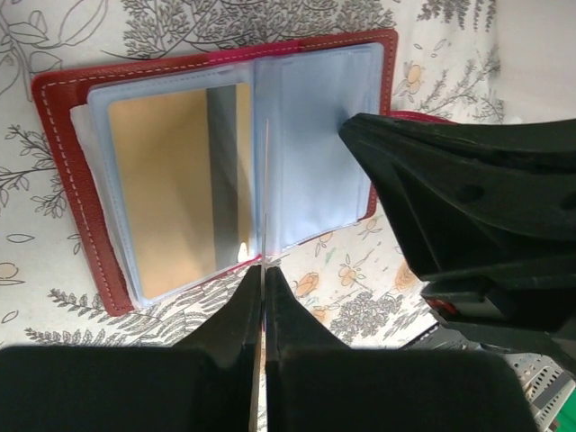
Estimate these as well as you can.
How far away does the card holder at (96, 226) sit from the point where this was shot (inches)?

The depth is 5.6in.

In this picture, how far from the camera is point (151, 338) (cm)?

Estimated at 19.1cm.

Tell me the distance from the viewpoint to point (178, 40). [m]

Roughly 0.134m from the viewpoint.

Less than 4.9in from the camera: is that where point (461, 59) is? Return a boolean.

false

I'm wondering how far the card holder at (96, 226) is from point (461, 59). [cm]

About 21.7cm.

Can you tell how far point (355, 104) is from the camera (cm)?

The depth is 18.7cm.

